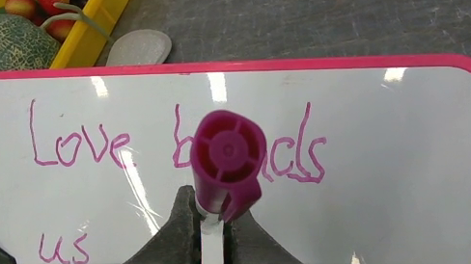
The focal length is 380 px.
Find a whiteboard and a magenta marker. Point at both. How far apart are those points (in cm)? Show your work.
Whiteboard: pixel (380, 172), depth ≈ 18.1 cm
Magenta marker: pixel (228, 146), depth ≈ 6.3 cm
Difference across the image ≈ 7.7 cm
Depth difference = 18.1 − 6.3 = 11.8 cm
Distance = √(difference across the image² + depth difference²) = √(7.7² + 11.8²) = 14.1 cm
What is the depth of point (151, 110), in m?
0.228
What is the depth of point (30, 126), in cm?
27.0
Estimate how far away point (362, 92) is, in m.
0.180
